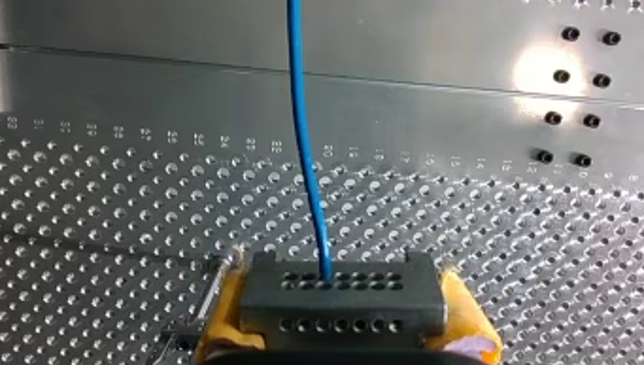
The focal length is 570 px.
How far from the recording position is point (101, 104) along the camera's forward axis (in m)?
0.434

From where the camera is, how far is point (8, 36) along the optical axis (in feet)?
1.386

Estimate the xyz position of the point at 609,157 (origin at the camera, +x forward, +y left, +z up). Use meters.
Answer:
(0.439, -0.222, 0.019)

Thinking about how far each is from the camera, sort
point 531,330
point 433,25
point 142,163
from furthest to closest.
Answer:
point 531,330 > point 142,163 > point 433,25

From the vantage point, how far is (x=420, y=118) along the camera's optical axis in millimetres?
433

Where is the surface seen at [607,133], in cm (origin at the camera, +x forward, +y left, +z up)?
(43.5, -21.8, 3.7)

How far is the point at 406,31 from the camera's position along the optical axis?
41.7cm

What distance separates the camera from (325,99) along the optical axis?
16.95 inches

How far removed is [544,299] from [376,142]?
197 mm

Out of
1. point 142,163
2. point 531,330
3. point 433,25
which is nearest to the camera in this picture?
point 433,25

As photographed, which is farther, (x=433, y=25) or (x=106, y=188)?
(x=106, y=188)

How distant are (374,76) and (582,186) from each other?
0.610 ft

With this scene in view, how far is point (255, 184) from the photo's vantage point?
1.472ft

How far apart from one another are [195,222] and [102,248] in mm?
79

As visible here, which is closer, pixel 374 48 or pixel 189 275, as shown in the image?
pixel 374 48

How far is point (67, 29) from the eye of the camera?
1.380 ft

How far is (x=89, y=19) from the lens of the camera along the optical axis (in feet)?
1.374

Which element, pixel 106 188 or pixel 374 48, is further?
pixel 106 188

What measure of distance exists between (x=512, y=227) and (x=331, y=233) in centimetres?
14.6

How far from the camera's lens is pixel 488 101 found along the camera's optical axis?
42.9 cm

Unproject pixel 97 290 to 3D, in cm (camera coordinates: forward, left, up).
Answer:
(47.4, 18.7, -9.0)

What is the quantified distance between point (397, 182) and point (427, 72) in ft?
0.282

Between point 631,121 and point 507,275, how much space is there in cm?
15.1
